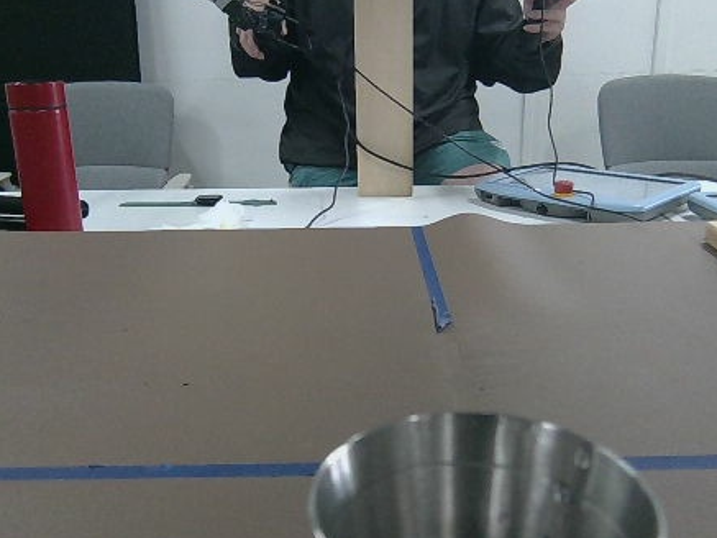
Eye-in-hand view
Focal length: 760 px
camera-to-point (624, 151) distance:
222.7cm
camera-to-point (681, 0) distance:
247.5cm
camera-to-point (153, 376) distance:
41.7cm
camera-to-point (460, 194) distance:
131.9cm
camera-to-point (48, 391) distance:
40.2cm
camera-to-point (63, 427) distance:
36.4cm
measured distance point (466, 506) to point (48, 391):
33.2cm
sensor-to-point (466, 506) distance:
12.5cm
